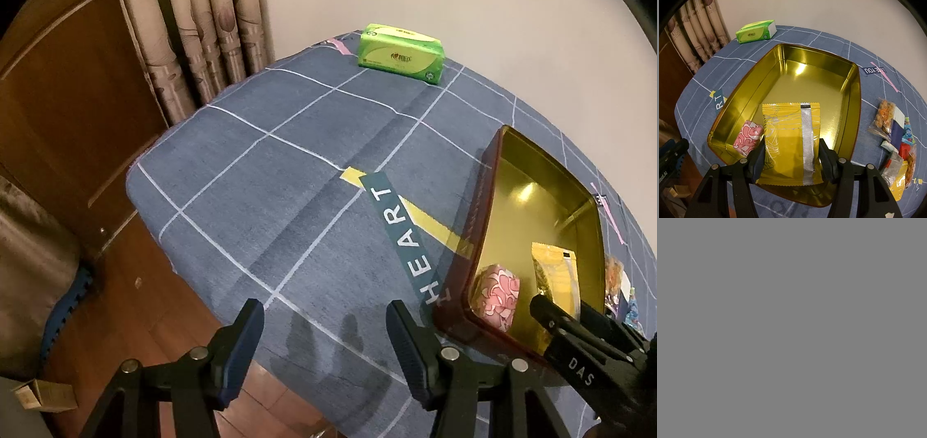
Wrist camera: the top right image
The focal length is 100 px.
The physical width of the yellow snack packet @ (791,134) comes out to 56 millimetres.
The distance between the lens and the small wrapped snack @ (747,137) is 129 millimetres.
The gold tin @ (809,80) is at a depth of 197 millimetres.
